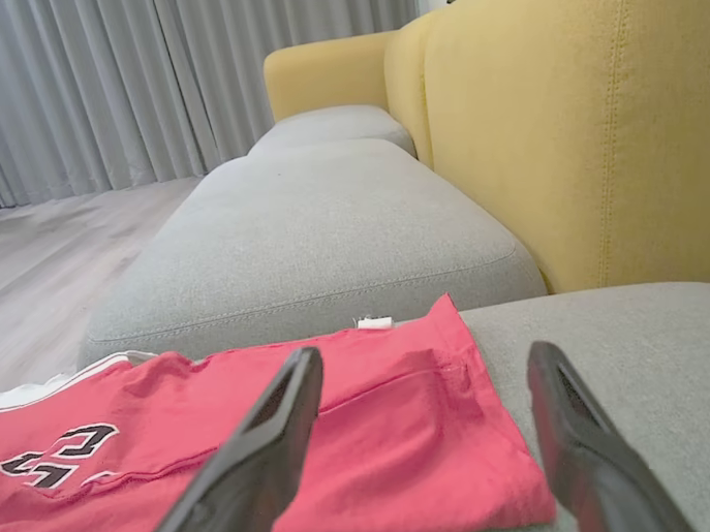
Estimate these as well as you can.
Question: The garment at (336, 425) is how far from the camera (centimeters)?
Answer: 24.1 cm.

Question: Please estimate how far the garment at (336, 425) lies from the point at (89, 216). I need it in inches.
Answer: 119.6 in.

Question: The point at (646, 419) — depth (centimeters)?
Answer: 23.4 cm.

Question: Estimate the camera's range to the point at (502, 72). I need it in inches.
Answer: 28.6 in.

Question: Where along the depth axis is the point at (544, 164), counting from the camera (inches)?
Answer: 23.5 in.

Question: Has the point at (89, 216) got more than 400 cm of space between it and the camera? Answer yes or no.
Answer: No.

